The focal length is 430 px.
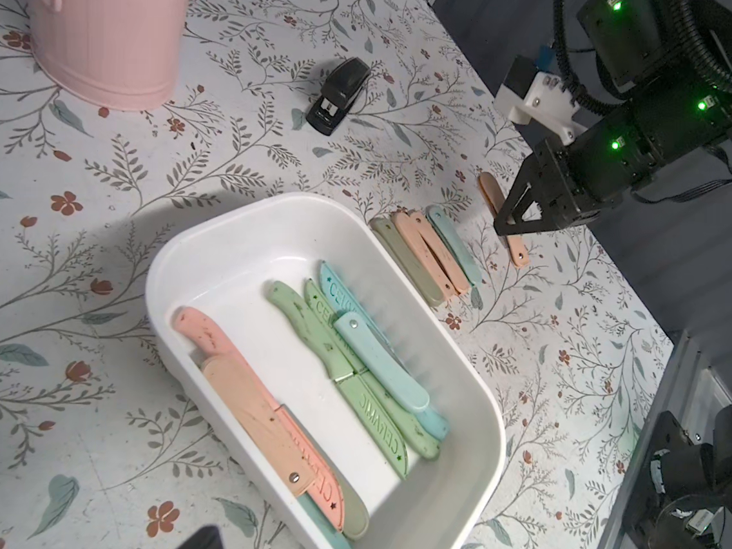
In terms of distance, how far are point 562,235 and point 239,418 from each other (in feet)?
1.672

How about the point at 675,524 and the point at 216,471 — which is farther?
the point at 675,524

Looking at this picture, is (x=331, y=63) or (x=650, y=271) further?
(x=650, y=271)

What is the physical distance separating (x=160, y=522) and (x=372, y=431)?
0.141m

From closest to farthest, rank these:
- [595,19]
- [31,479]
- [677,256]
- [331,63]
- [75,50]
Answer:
[31,479] → [595,19] → [75,50] → [331,63] → [677,256]

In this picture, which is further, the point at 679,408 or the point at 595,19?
the point at 679,408

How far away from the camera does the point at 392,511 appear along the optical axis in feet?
1.017

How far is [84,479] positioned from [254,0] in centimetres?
46.9

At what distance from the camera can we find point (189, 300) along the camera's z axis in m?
0.324

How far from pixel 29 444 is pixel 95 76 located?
0.238 m

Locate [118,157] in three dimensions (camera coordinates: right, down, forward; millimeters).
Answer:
(-177, -79, 359)

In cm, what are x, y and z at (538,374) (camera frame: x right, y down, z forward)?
(19.2, 10.3, 44.9)

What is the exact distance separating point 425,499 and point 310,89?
0.402 meters

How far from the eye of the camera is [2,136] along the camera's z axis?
0.329 m

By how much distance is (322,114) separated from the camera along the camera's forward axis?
0.471 meters

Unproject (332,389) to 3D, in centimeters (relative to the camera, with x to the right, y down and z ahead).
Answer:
(-2.3, 8.4, 33.9)

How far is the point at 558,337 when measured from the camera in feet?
1.622

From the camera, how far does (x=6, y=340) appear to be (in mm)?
274

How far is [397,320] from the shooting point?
352 mm

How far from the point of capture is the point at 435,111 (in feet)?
1.966

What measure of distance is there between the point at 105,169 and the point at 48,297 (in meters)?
0.100

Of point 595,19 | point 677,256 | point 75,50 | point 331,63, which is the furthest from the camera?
point 677,256

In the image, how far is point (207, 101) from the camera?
0.424m
